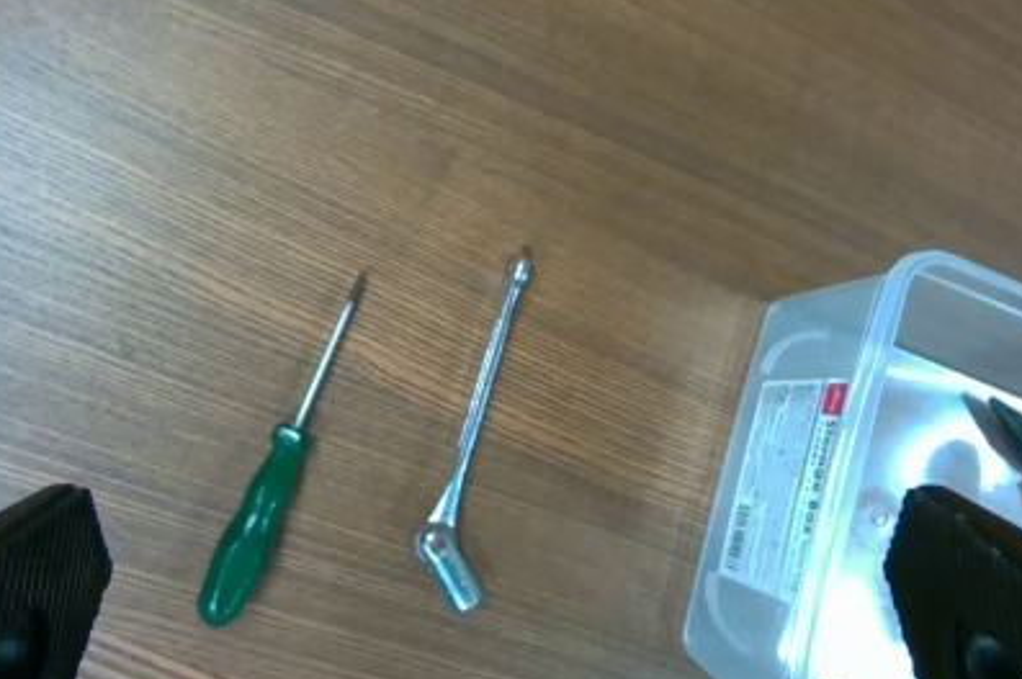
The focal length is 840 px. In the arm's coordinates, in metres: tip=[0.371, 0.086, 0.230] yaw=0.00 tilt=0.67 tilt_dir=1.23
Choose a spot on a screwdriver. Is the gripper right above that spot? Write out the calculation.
Screwdriver: at (240, 559)
Where the gripper would land: (339, 414)
Gap right in the picture: about -0.034 m
Gap up in the picture: about -0.052 m
Picture right, in the arm's axes = (cos(yaw), sin(yaw)) = (cos(0.00), sin(0.00)) = (1.000, 0.000)
Picture up, in the arm's axes = (-sin(yaw), cos(yaw)) = (0.000, 1.000)
Move = gap right * picture right + gap up * picture up = -0.034 * (1.000, 0.000) + (-0.052) * (0.000, 1.000) = (-0.034, -0.052) m
New position = tip + move = (0.371, 0.086) + (-0.034, -0.052) = (0.337, 0.034) m
Length of the move = sqrt((-0.034)^2 + (-0.052)^2) = 0.062 m
Lined up (within 0.02 m)? 0.062 >= 0.02, so no
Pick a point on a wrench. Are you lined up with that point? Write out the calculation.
Wrench: at (436, 538)
Where the gripper would land: (339, 414)
Gap right in the picture: about 0.039 m
Gap up in the picture: about -0.048 m
Picture right, in the arm's axes = (cos(yaw), sin(yaw)) = (cos(0.00), sin(0.00)) = (1.000, 0.000)
Picture up, in the arm's axes = (-sin(yaw), cos(yaw)) = (0.000, 1.000)
Move = gap right * picture right + gap up * picture up = 0.039 * (1.000, 0.000) + (-0.048) * (0.000, 1.000) = (0.039, -0.048) m
New position = tip + move = (0.371, 0.086) + (0.039, -0.048) = (0.410, 0.038) m
Length of the move = sqrt(0.039^2 + (-0.048)^2) = 0.062 m
Lined up (within 0.02 m)? 0.062 >= 0.02, so no
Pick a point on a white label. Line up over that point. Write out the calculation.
White label: at (801, 405)
Where the gripper would land: (339, 414)
Gap right in the picture: about 0.169 m
Gap up in the picture: about 0.005 m
Picture right, in the arm's axes = (cos(yaw), sin(yaw)) = (cos(0.00), sin(0.00)) = (1.000, 0.000)
Picture up, in the arm's axes = (-sin(yaw), cos(yaw)) = (0.000, 1.000)
Move = gap right * picture right + gap up * picture up = 0.169 * (1.000, 0.000) + 0.005 * (0.000, 1.000) = (0.169, 0.005) m
New position = tip + move = (0.371, 0.086) + (0.169, 0.005) = (0.540, 0.091) m
Length of the move = sqrt(0.169^2 + 0.005^2) = 0.169 m
Lined up already (within 0.02 m)? 0.169 >= 0.02, so no
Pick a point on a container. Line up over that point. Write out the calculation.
Container: at (928, 358)
Where the gripper would land: (339, 414)
Gap right in the picture: about 0.277 m
Gap up in the picture: about 0.024 m
Picture right, in the arm's axes = (cos(yaw), sin(yaw)) = (cos(0.00), sin(0.00)) = (1.000, 0.000)
Picture up, in the arm's axes = (-sin(yaw), cos(yaw)) = (0.000, 1.000)
Move = gap right * picture right + gap up * picture up = 0.277 * (1.000, 0.000) + 0.024 * (0.000, 1.000) = (0.277, 0.024) m
New position = tip + move = (0.371, 0.086) + (0.277, 0.024) = (0.648, 0.110) m
Length of the move = sqrt(0.277^2 + 0.024^2) = 0.278 m
Lined up already (within 0.02 m)? 0.278 >= 0.02, so no
